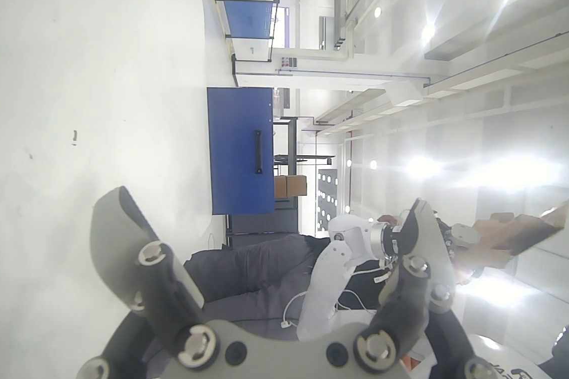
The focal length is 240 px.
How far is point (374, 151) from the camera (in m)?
7.24
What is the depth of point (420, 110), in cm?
595.7
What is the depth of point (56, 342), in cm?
14.2
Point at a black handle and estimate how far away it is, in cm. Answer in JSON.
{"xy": [256, 132], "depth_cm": 74.3}
